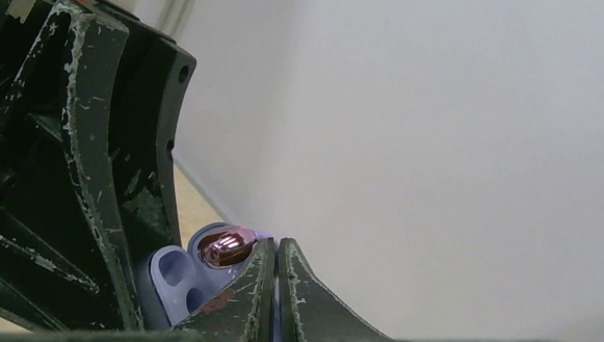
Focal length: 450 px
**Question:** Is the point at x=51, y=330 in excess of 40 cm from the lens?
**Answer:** no

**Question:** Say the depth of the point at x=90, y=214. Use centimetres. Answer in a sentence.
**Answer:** Along the camera's viewing axis, the point at x=90, y=214 is 13.7 cm out.

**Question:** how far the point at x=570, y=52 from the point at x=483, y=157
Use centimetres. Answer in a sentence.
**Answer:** As the crow flies, the point at x=570, y=52 to the point at x=483, y=157 is 14.5 cm.

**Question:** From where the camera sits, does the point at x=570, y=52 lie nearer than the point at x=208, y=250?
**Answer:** no

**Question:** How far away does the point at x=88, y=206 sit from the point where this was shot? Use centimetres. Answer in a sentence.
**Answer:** Relative to the camera, the point at x=88, y=206 sits at a depth of 13.6 cm.

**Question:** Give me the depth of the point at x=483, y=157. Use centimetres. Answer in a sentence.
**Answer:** The camera is separated from the point at x=483, y=157 by 55.9 cm.

